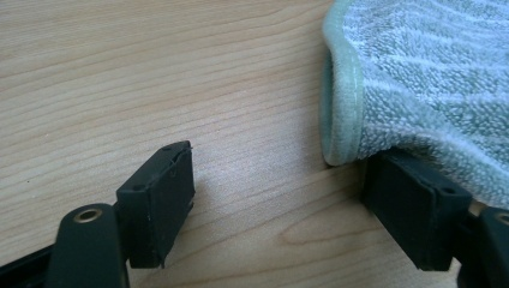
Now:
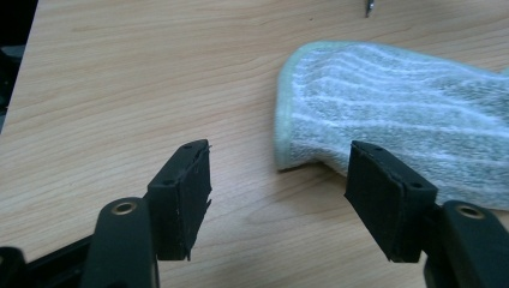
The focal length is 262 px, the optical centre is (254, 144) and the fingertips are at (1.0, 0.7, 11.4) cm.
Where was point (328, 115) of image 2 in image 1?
[407, 86]
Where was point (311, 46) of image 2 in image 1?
out of view
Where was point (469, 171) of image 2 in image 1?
out of view
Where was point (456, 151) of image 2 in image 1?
out of view
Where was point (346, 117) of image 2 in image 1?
[436, 88]
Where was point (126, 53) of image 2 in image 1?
[110, 0]
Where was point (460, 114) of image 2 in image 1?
out of view
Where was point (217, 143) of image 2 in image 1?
[235, 124]
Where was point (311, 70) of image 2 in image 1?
[370, 20]
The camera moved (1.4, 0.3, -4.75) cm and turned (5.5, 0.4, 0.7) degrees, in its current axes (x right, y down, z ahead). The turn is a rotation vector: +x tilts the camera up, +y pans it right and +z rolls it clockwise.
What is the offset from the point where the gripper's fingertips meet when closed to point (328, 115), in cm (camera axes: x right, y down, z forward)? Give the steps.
Same point in image 1: (407, 86)
Lens distortion: small
With the camera's turn undone = (407, 86) rotated by (-5.5, -0.4, -0.7) degrees = (401, 110)
Parallax in x = 401 - 328 = 73 px
Pixels from centre = 401 - 254 = 147 px
Depth = (focal length * move right - pixels from centre * move ahead) / parallax = (262 * 1.4 - 147 * (-4.75)) / 73 = (366.8 - (-698.25)) / 73 = 1065.05 / 73 = 14.6 cm
Right of the camera = (x - centre x) * depth / focal length = (328 - 254) * 14.6 / 262 = 4.1 cm
Down from the camera = (y - centre y) * depth / focal length = (115 - 144) * 14.6 / 262 = -1.6 cm
Offset = (right, down, depth) - fingertips = (4.1, -1.6, 14.6) - (1.0, 0.7, 11.4) = (3.1, -2.3, 3.2) cm
Is that point where the fingertips would close? no
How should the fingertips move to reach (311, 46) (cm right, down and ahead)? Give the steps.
Same point in image 1: out of view, so can't triangulate
Depth by eye ~ 19.2 cm
Right of the camera = (x - centre x) * depth / focal length = (311 - 254) * 19.2 / 262 = 4.2 cm
Down from the camera = (y - centre y) * depth / focal length = (46 - 144) * 19.2 / 262 = -7.2 cm
Offset = (right, down, depth) - fingertips = (4.2, -7.2, 19.2) - (1.0, 0.7, 11.4) = (3.2, -7.9, 7.8) cm
Is that point where the fingertips would close? no
